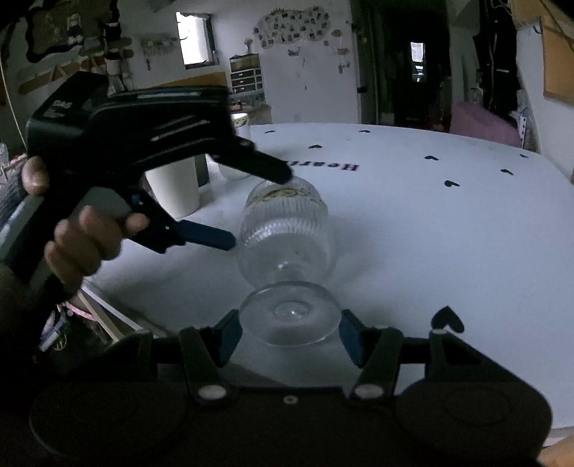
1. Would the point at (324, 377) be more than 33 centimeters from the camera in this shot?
no
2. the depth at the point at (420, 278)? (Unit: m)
That's 0.195 meters.
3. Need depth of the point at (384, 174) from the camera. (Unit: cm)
It's roughly 36.1 centimeters from the lens.
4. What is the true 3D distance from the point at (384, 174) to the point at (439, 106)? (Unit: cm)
About 378.2 centimeters, straight-line.
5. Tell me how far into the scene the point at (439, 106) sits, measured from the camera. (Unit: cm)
Roughly 298.1 centimeters.
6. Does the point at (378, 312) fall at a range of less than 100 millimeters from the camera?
no
